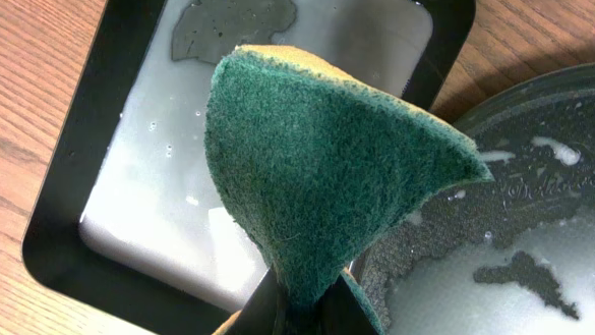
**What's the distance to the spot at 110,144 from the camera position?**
approximately 22.9 cm

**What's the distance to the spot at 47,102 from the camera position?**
approximately 23.0 cm

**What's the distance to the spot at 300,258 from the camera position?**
approximately 7.4 cm

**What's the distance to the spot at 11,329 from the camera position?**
approximately 26.0 cm

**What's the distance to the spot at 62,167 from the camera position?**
approximately 19.8 cm

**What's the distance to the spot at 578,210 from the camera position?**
approximately 22.9 cm

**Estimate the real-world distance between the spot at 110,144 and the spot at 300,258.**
approximately 20.6 cm

